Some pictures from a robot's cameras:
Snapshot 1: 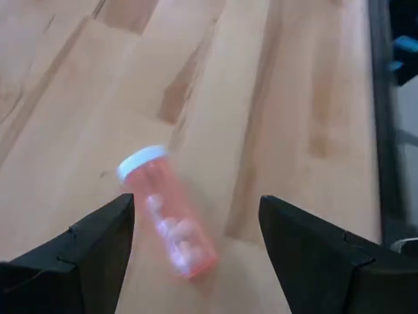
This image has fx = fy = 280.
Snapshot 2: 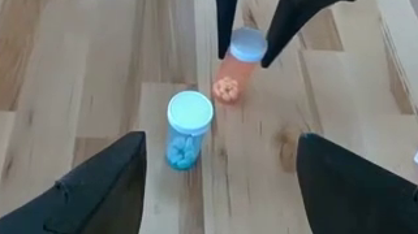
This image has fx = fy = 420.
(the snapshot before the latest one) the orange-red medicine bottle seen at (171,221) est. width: 0.9in
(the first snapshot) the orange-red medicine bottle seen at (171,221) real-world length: 2.8in
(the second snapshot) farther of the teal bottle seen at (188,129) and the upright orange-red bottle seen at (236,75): the upright orange-red bottle
